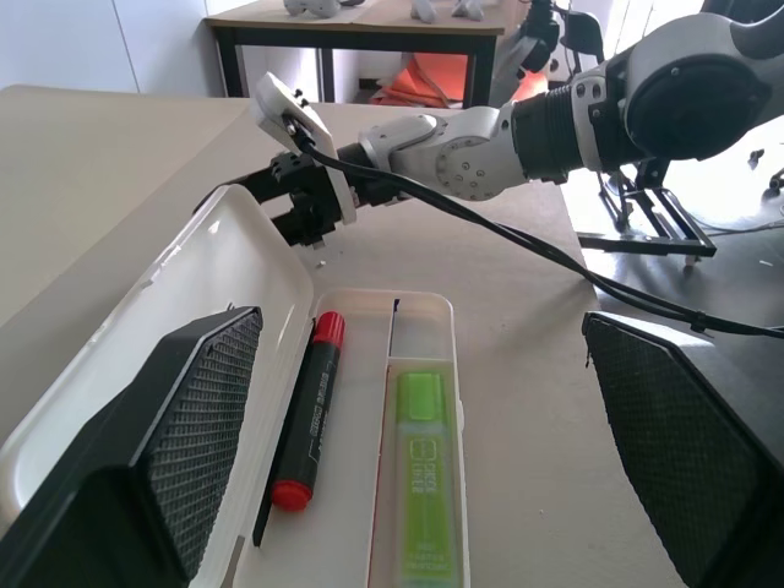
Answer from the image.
> Which side of the lid at (229, 257), left or right, should a spoon go if it must sit between the lid at (229, 257) and the green marker at (425, 557) in the picture?
Right.
> In 'from the camera, the green marker at (425, 557) is on the ___ of the lid at (229, 257)', which option is correct, left or right?
Right.
> If a printer prints this photo starting from its bottom edge, which of the green marker at (425, 557) or the lid at (229, 257) gets printed first?
The green marker.
